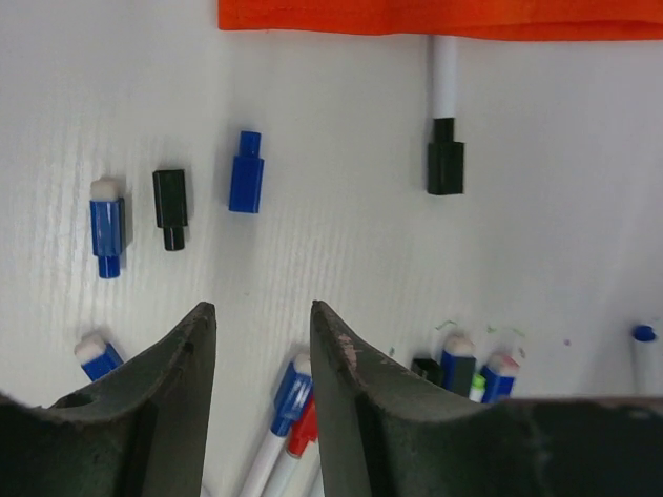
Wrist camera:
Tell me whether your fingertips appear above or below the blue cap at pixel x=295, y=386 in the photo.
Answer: above
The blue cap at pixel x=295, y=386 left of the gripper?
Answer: no
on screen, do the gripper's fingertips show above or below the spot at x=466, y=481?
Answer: above
